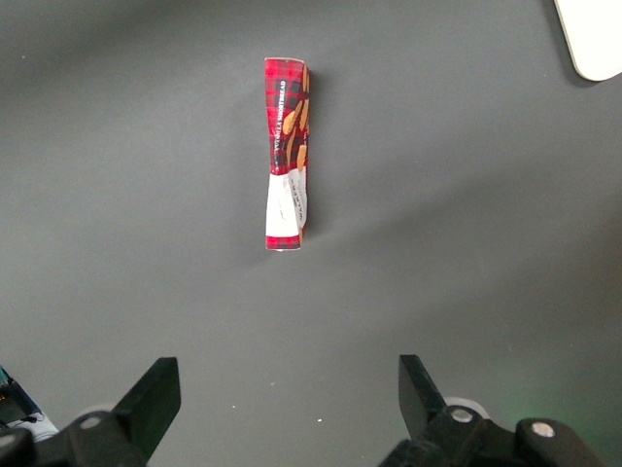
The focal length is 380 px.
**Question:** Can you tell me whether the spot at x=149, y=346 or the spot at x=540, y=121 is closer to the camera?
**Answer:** the spot at x=540, y=121

